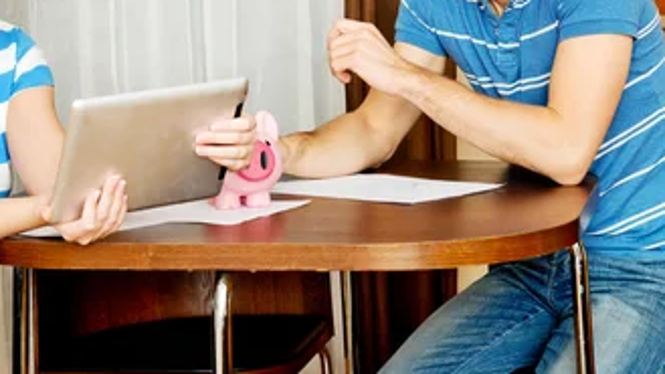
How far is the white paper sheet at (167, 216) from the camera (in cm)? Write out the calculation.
Endpoints: (22, 234), (309, 202)
Actual size ≈ 37.9 cm
Apparent size = sqrt((309 - 22)^2 + (234 - 202)^2) = 289 px
Focal length ≈ 1660 px
Depth = focal length * actual size / apparent size = 1660 * 37.9 / 289 = 217.7 cm
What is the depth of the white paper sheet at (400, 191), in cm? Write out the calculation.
Endpoints: (279, 181), (481, 193)
Actual size ≈ 28.4 cm
Apparent size = sqrt((481 - 279)^2 + (193 - 181)^2) = 202 px
Depth = focal length * actual size / apparent size = 1660 * 28.4 / 202 = 233.4 cm
